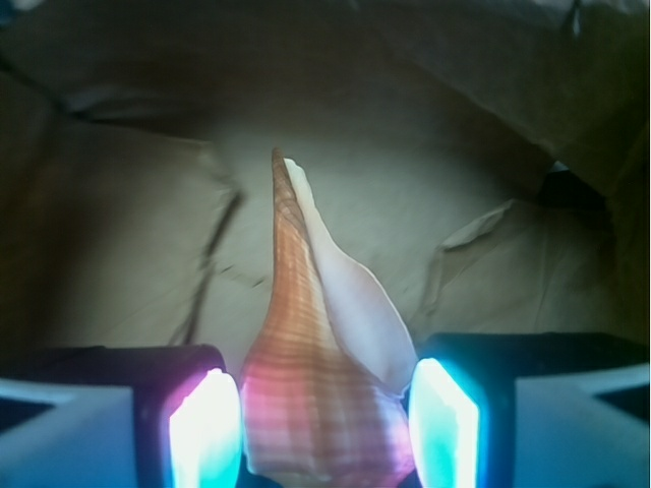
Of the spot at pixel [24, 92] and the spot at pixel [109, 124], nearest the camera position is the spot at pixel [24, 92].
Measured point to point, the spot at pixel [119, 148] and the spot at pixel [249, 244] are 86 millimeters apart.
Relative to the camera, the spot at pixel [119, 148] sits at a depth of 169 millimeters.
